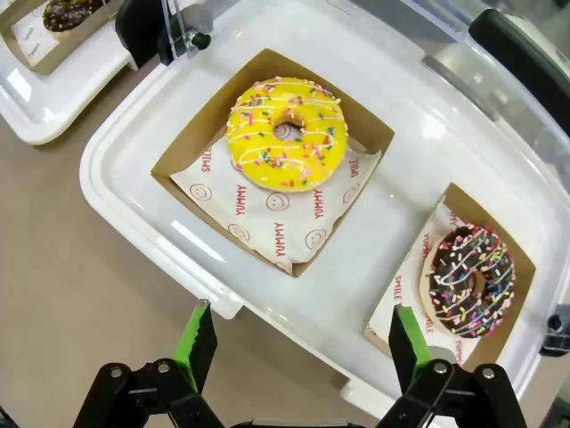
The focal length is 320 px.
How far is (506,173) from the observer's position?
287 mm

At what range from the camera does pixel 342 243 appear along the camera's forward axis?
0.25 metres

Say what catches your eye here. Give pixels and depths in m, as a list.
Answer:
- yellow sprinkled donut [285, 134]: 0.250 m
- chocolate sprinkled donut [469, 278]: 0.221 m

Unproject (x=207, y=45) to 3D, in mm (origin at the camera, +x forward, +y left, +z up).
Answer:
(227, 62, 139)

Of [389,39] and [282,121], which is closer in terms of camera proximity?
[282,121]

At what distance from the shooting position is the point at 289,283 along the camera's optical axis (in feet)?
0.78

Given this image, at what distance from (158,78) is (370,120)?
0.581 feet

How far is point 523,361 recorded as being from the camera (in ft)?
0.78

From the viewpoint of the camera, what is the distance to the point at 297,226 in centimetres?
24.1

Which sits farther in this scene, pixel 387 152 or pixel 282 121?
pixel 387 152

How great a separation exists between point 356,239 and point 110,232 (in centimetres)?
20.0

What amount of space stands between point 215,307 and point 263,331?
1.93 inches

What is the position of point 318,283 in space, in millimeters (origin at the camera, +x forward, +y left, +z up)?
(241, -25, -47)

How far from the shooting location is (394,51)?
287 mm

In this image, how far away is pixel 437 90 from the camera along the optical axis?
0.29 m

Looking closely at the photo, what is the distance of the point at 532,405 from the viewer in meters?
0.25

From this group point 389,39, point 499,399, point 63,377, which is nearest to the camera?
point 499,399
